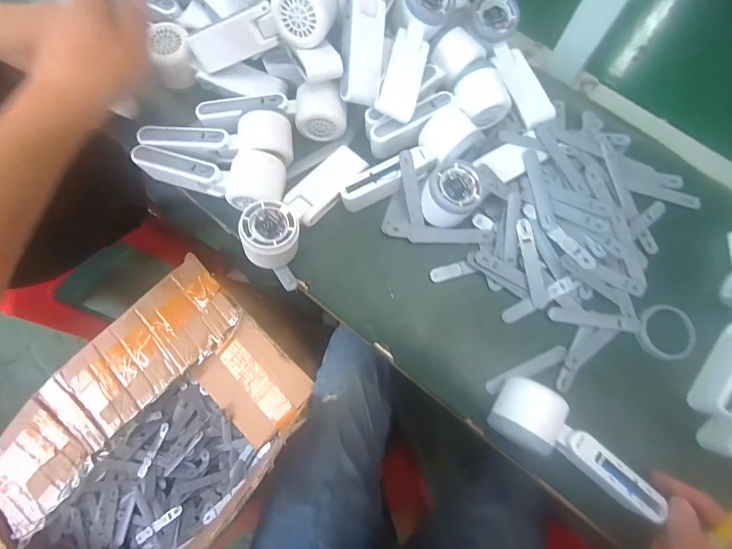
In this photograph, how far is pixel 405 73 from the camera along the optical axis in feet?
1.32

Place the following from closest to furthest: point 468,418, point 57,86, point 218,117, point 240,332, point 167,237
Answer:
1. point 57,86
2. point 468,418
3. point 218,117
4. point 240,332
5. point 167,237

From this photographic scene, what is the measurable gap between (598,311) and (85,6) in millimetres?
533

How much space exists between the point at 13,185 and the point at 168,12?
1.067 feet

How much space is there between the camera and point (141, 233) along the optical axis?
0.86 meters

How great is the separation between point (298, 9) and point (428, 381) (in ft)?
1.27

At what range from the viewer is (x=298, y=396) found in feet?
1.93

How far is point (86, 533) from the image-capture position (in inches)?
24.36

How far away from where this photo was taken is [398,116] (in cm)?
39.6

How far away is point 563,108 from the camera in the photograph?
46.1 cm

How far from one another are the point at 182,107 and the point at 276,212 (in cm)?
24.1

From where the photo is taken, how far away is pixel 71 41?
0.28m

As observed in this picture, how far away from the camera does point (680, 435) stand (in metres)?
0.42

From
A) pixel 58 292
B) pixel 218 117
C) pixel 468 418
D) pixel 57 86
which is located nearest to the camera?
pixel 57 86

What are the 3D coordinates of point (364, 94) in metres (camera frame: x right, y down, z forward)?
(-0.001, -0.190, 0.396)

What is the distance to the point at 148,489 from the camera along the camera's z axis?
62.1cm

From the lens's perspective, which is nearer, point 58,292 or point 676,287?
point 676,287

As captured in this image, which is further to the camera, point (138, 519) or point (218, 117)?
point (138, 519)

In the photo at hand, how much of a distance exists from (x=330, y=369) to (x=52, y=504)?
1.541 ft

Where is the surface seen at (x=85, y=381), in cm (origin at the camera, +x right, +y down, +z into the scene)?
(-45.9, 17.5, 61.6)

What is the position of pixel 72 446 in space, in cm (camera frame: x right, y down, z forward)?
(-46.2, 27.1, 59.2)

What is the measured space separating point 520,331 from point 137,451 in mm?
630

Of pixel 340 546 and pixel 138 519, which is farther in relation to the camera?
pixel 138 519
